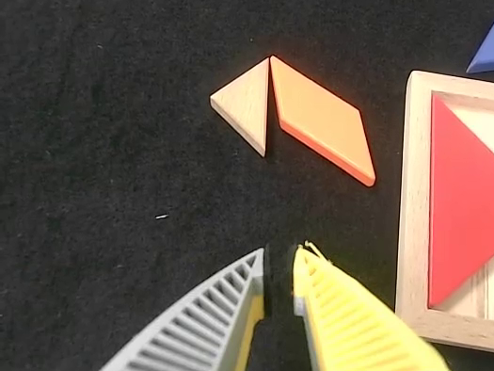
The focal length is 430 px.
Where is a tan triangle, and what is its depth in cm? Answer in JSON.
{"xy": [247, 104], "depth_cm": 18.9}
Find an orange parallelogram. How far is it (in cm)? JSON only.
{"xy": [320, 118], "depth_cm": 18.5}
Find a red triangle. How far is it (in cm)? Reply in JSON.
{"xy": [475, 205], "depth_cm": 17.6}
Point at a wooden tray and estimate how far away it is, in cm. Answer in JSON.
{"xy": [414, 201], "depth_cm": 17.8}
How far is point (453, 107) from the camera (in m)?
0.200
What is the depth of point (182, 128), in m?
0.188
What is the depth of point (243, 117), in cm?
18.7
